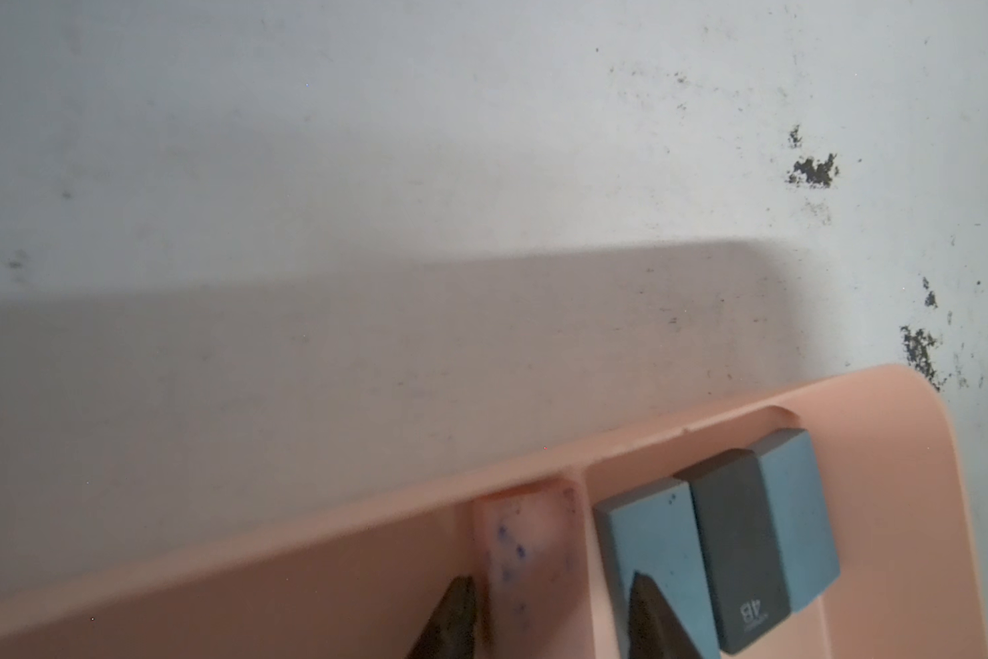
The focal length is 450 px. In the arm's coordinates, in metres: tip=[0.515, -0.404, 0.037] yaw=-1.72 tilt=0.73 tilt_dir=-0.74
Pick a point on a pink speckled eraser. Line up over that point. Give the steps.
Pink speckled eraser: pixel (536, 596)
Spot straight below the gripper: (542, 591)
Error right in the image ≈ -0.001 m
Error up in the image ≈ 0.000 m
Image right, in the arm's axes = (cos(yaw), sin(yaw)) = (cos(-1.72), sin(-1.72)) = (-0.149, -0.989)
Image up, in the arm's axes = (-sin(yaw), cos(yaw)) = (0.989, -0.149)
Move = error right × image right + error up × image up = -0.001 × (-0.149, -0.989) + 0.000 × (0.989, -0.149) = (0.000, 0.001) m
Target = tip + move = (0.515, -0.404) + (0.000, 0.001) = (0.515, -0.403) m
Distance to move = √(0.000² + 0.001²) = 0.001 m
Lined up before the move (within 0.02 m)? 0.001 < 0.02, so yes
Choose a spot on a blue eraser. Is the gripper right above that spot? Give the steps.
Blue eraser: pixel (646, 547)
Spot straight below the gripper: (542, 591)
Error right in the image ≈ 0.028 m
Error up in the image ≈ 0.005 m
Image right, in the arm's axes = (cos(yaw), sin(yaw)) = (cos(-1.72), sin(-1.72)) = (-0.149, -0.989)
Image up, in the arm's axes = (-sin(yaw), cos(yaw)) = (0.989, -0.149)
Move = error right × image right + error up × image up = 0.028 × (-0.149, -0.989) + 0.005 × (0.989, -0.149) = (0.001, -0.028) m
Target = tip + move = (0.515, -0.404) + (0.001, -0.028) = (0.516, -0.432) m
Distance to move = √(0.001² + (-0.028)²) = 0.028 m
Lined up (within 0.02 m)? 0.028 ≥ 0.02, so no
